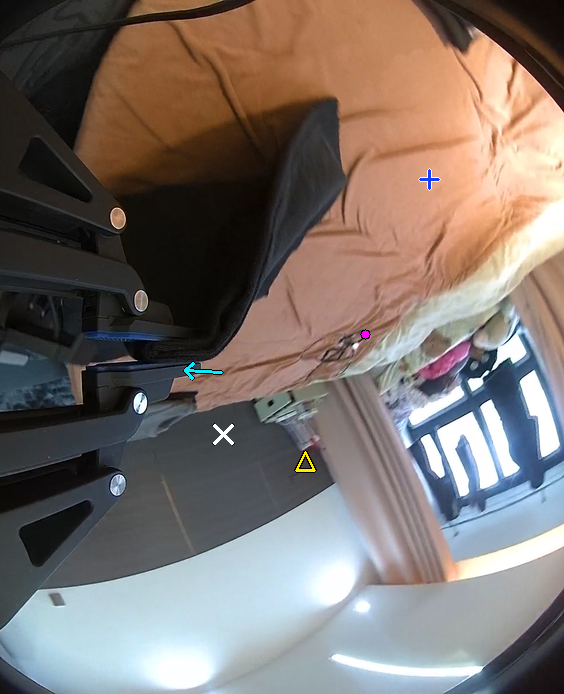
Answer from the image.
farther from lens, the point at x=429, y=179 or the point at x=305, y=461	The point at x=305, y=461.
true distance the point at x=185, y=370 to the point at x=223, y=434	183.4 cm.
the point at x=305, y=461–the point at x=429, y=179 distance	206.7 cm.
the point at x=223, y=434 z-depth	181.4 cm.
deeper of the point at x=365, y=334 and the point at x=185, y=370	The point at x=365, y=334.
